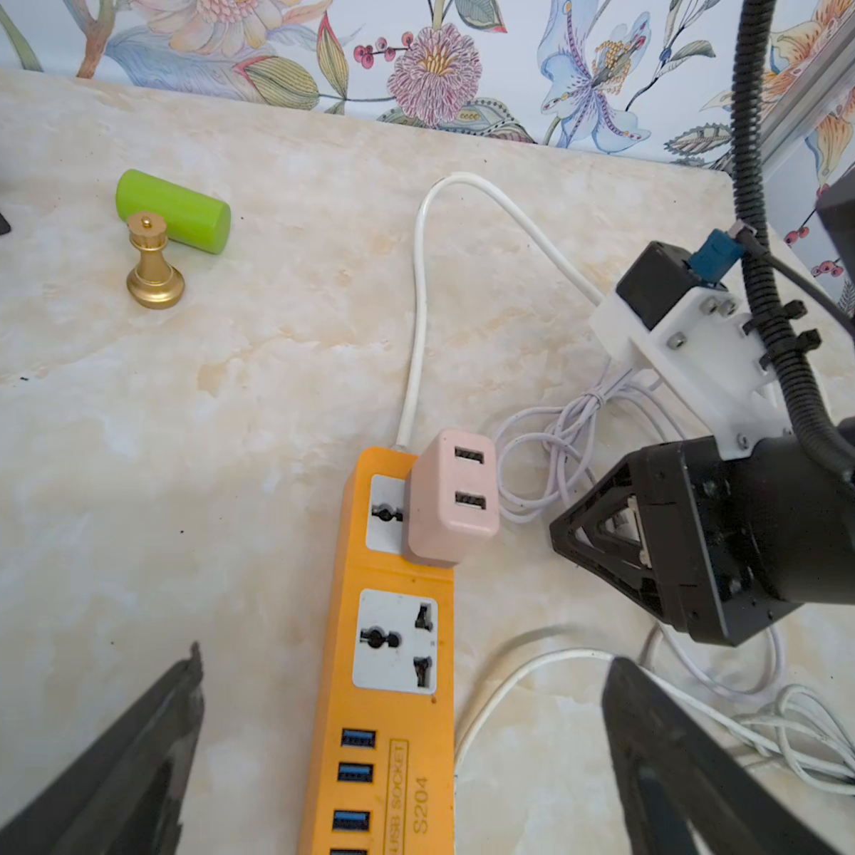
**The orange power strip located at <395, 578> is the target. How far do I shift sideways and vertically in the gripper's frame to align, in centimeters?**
left: 0.4 cm, down: 5.6 cm

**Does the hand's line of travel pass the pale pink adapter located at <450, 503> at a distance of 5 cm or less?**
yes

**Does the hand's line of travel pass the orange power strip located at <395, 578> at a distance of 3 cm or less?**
no

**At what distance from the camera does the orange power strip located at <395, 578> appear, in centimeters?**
19.7 cm

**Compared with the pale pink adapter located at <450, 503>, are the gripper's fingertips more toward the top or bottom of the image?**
bottom

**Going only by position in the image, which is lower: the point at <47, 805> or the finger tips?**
the point at <47, 805>

